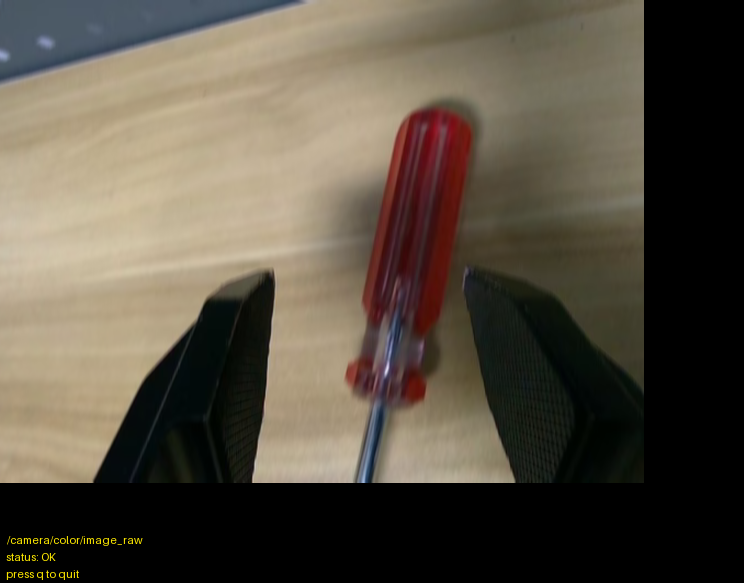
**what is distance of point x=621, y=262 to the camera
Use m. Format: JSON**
{"result_m": 0.121}

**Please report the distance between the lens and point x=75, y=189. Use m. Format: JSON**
{"result_m": 0.191}

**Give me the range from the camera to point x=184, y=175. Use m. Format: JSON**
{"result_m": 0.174}

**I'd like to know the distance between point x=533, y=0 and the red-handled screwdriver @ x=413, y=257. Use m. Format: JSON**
{"result_m": 0.101}

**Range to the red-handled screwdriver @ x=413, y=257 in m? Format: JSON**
{"result_m": 0.125}

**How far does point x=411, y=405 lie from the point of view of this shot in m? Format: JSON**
{"result_m": 0.125}

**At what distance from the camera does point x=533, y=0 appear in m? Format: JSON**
{"result_m": 0.146}

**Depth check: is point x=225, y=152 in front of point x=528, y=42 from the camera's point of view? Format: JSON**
{"result": false}

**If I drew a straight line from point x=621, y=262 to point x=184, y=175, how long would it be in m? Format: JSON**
{"result_m": 0.153}

